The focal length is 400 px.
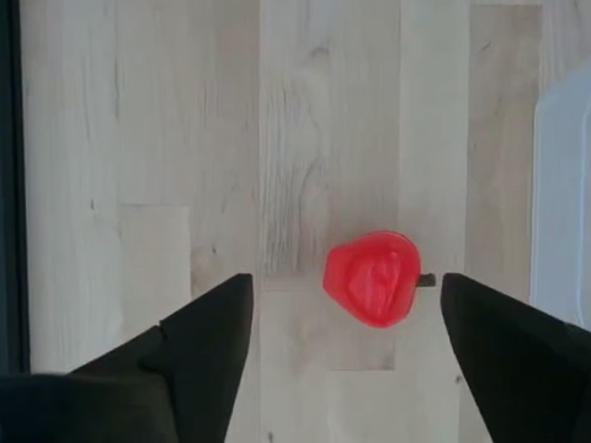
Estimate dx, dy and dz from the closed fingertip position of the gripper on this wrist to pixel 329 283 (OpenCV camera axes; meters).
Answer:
(0.005, 0.017, 0.130)

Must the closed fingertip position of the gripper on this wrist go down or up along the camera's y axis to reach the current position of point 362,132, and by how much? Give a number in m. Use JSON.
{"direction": "up", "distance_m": 0.078}

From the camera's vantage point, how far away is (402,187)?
261mm

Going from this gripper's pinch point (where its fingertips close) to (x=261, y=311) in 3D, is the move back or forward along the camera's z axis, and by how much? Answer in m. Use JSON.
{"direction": "forward", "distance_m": 0.161}

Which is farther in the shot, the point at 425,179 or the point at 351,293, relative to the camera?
the point at 425,179

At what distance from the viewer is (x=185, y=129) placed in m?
0.26

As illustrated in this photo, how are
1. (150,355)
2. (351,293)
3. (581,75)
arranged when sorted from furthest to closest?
(581,75) → (351,293) → (150,355)

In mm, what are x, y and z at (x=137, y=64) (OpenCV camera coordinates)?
(-102, -101, 262)

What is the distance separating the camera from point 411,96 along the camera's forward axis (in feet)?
0.84

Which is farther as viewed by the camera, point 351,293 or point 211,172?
point 211,172

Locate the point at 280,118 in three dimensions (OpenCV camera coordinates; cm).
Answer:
(-1.0, -6.7, 26.1)

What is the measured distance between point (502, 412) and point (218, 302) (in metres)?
0.06

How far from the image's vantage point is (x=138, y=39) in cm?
26.1

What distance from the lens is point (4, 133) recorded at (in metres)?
0.26

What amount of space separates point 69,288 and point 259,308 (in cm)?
12.8

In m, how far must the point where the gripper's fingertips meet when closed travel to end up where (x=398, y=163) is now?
0.17

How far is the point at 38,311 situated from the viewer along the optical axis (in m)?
0.28

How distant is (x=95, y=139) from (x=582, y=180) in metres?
0.32

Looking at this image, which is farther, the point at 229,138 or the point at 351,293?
the point at 229,138

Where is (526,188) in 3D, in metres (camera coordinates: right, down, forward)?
(0.154, -0.022, 0.257)

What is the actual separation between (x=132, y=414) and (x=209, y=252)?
22.2 centimetres

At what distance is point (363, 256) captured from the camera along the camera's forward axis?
0.22m

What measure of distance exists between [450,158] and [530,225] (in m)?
0.07

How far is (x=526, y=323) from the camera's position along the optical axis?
7.3cm

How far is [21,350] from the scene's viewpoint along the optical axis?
0.27 metres

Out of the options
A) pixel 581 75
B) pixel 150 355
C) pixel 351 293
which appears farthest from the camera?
pixel 581 75

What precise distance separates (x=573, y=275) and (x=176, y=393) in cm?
28.6
